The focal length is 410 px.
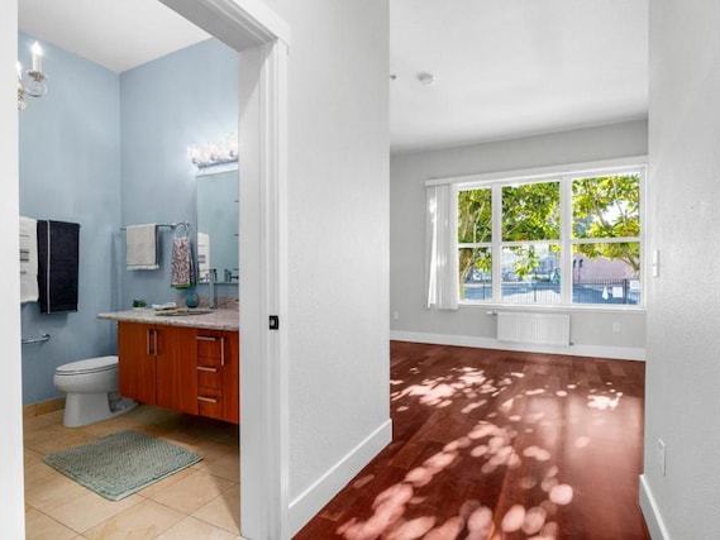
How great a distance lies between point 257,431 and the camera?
1626 millimetres

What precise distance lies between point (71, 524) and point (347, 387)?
1.33 metres

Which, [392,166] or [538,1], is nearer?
[538,1]

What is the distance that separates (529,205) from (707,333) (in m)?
4.66

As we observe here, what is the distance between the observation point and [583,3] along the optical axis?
267 centimetres

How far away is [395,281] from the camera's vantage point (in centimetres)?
627

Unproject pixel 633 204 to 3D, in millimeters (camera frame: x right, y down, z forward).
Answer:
(3318, -798, 4858)

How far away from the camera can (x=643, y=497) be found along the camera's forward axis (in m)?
1.79

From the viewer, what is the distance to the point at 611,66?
3.48 m

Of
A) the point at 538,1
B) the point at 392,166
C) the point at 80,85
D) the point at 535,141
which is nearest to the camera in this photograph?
the point at 538,1

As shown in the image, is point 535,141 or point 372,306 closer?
point 372,306

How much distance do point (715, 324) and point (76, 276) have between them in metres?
3.99

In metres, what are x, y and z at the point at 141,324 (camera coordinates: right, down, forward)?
(-1.43, 0.36, 2.70)

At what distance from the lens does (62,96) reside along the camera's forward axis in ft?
10.8

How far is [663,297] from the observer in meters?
1.53

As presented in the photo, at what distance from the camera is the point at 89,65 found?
3466 mm

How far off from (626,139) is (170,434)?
5541 mm

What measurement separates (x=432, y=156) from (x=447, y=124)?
1.04 m

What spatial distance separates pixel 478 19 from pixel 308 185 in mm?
2053

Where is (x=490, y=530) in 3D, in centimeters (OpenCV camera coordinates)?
(55, 110, 171)

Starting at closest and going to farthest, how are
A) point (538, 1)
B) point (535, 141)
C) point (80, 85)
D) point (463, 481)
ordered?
point (463, 481)
point (538, 1)
point (80, 85)
point (535, 141)

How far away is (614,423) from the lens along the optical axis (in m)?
2.87

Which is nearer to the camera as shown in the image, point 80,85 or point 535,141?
point 80,85
